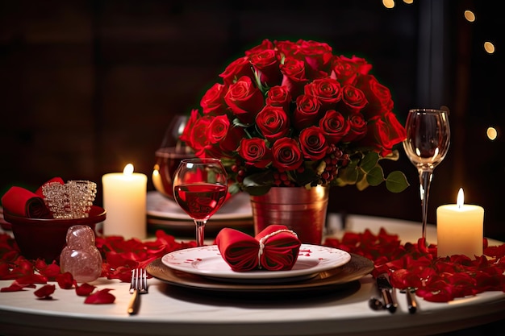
For the tall stemmed glass @ [426, 147], is its width over 0.1 m? True or false?

false

What would a ruler say the tall stemmed glass @ [426, 147] is, lengthwise? (in metres)

0.22

Okay, the tall stemmed glass @ [426, 147] versus the white plate @ [223, 270]: which one's closer to the camera?

white plate

Verify: width of the wine glass with red wine @ [200, 190] > 0.04 m? True or false?

true

What's the real length of the white plate @ [223, 270], longest dimension? (in metres)

0.27

What's the span of the gold charger plate @ [277, 287] along its longest direction? (in metres)

0.30

